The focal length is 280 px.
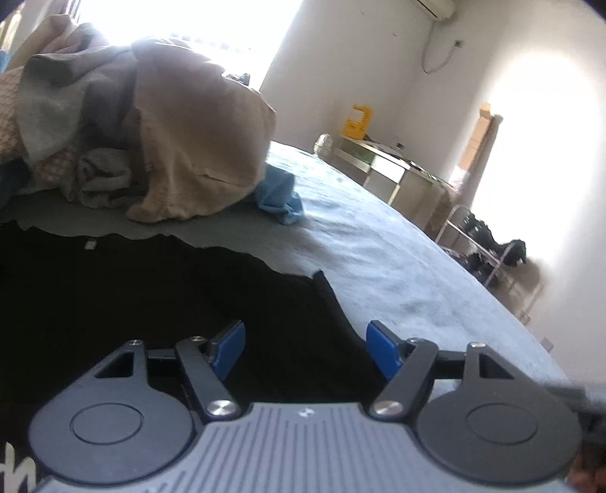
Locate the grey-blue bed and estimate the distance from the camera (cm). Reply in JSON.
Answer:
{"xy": [398, 266], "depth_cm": 47.8}

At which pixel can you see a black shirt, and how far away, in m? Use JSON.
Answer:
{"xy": [152, 296], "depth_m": 0.200}

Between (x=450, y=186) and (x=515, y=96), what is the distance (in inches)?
34.70

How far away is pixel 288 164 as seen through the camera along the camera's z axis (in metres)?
0.858

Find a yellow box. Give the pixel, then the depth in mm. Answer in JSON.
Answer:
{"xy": [358, 120], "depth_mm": 1940}

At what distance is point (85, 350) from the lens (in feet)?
0.430

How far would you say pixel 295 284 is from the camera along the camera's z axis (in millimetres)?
283

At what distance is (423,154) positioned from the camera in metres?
1.989

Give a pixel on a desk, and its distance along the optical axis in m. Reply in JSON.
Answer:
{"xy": [390, 167], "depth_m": 1.662}

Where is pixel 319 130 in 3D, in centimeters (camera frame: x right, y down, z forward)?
(9.6, -99.9, 203.4)

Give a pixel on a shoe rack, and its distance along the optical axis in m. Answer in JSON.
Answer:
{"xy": [485, 243], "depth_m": 1.375}

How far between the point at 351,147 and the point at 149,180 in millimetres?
1930

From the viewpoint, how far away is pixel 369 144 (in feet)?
6.075

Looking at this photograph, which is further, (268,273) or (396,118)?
(396,118)

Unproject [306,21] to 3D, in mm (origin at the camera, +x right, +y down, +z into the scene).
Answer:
(-7, -1754, 1542)

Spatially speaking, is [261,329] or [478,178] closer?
[261,329]

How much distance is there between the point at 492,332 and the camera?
39.9 centimetres

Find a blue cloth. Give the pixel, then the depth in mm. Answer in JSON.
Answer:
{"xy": [280, 197], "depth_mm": 428}

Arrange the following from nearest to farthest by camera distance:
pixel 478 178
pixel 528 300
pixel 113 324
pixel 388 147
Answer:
pixel 113 324
pixel 528 300
pixel 478 178
pixel 388 147

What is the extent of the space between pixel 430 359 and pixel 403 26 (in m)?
2.773

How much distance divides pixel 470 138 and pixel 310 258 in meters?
1.842

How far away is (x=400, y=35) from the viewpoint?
5.844 feet

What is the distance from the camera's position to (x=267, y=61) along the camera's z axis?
1.667m
